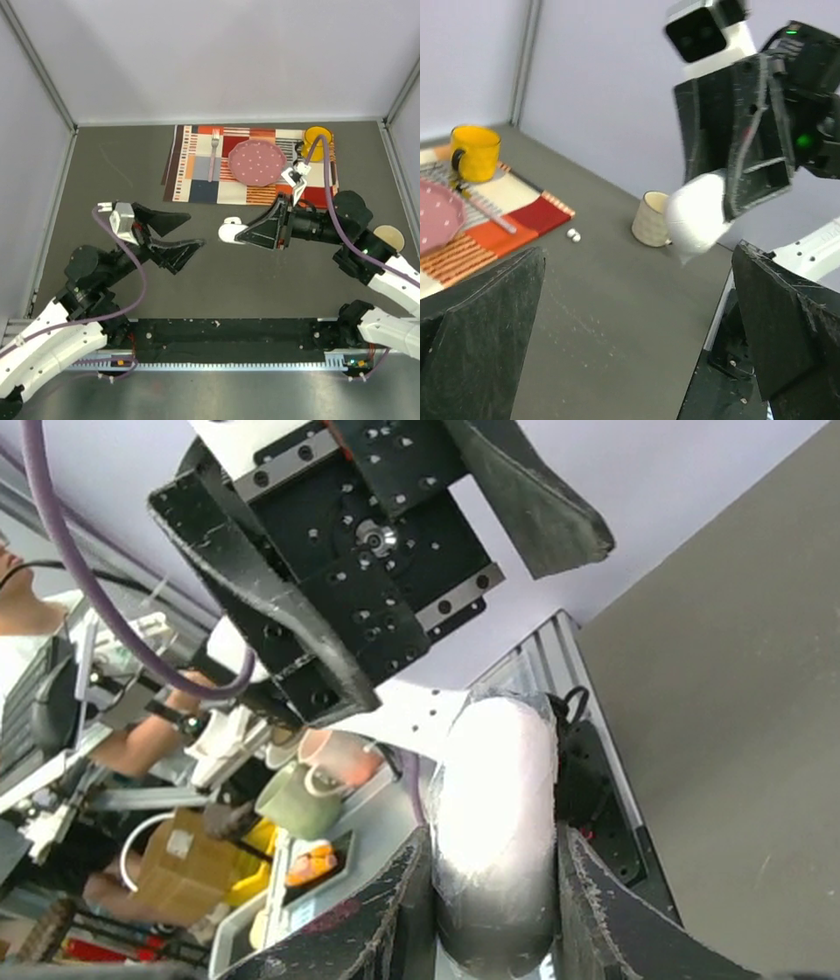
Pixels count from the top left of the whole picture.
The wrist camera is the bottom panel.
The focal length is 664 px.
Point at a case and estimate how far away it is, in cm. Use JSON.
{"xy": [493, 820], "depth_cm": 12.4}
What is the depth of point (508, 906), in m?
0.12
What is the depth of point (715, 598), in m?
0.63
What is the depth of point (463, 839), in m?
0.12
